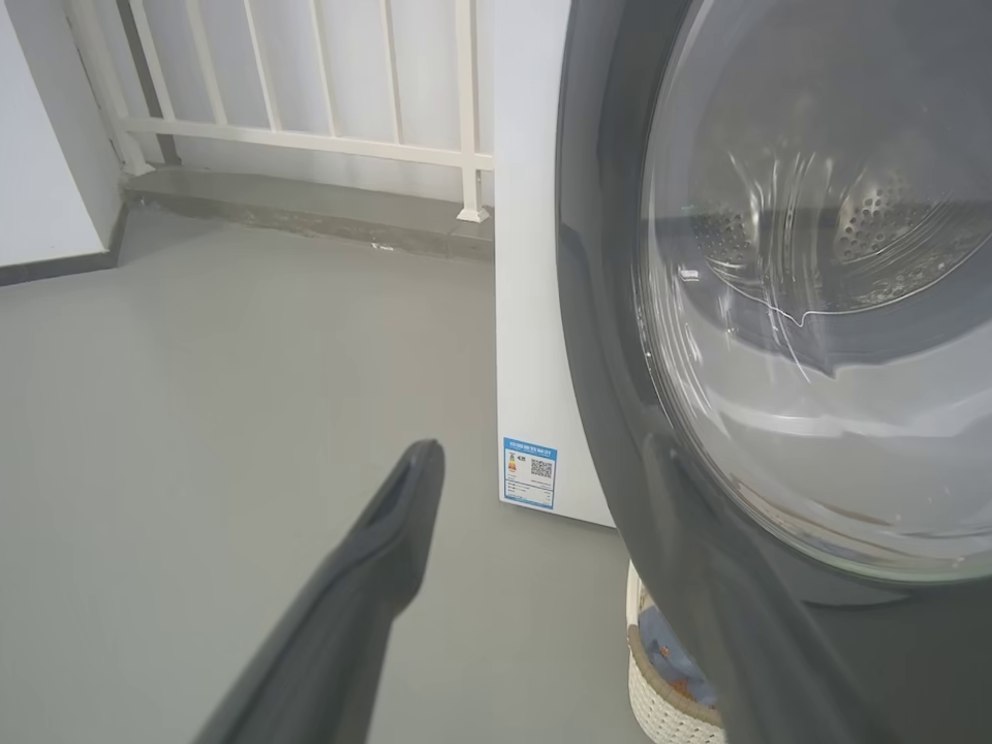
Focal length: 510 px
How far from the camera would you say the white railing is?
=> Depth: 1134 mm.
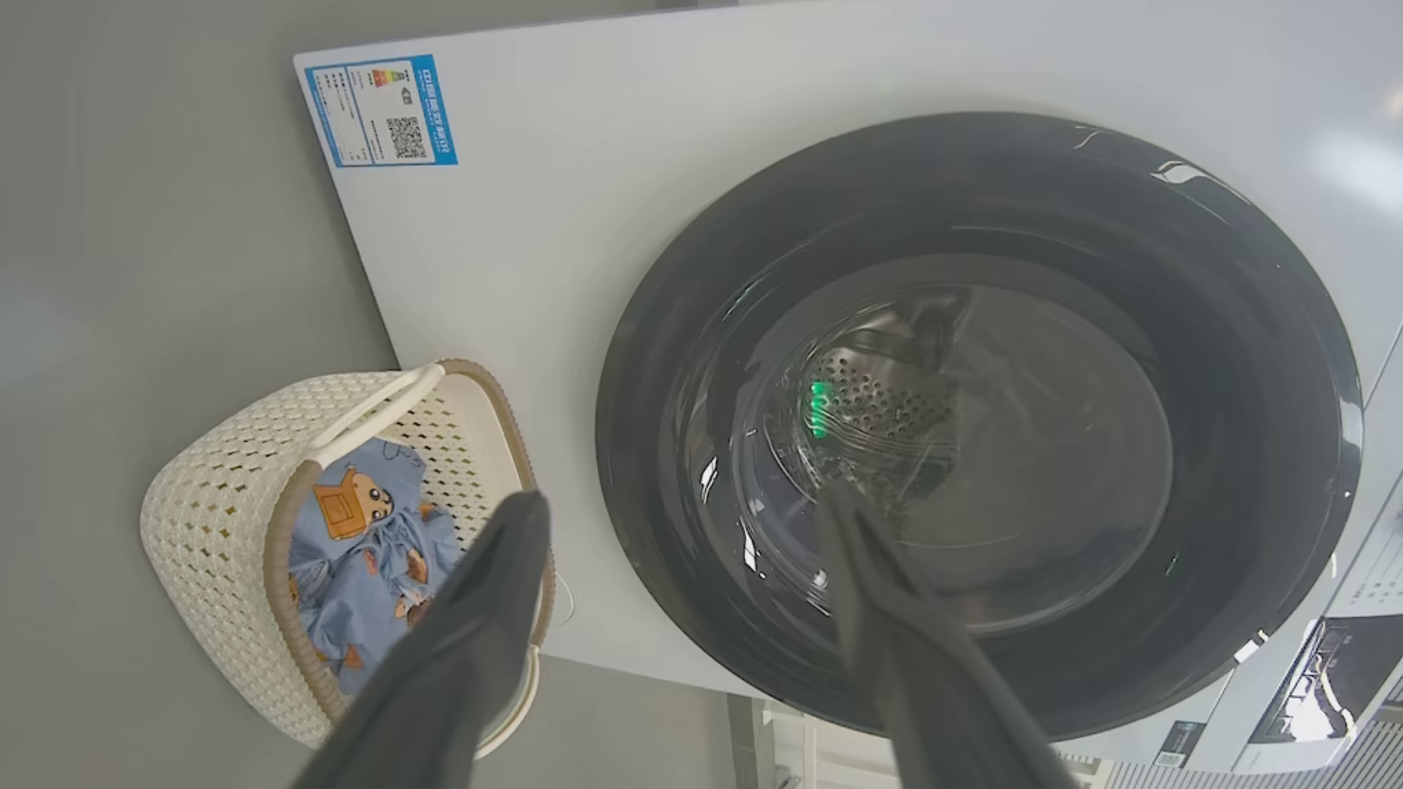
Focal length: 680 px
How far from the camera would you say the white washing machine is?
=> Depth: 364 mm.
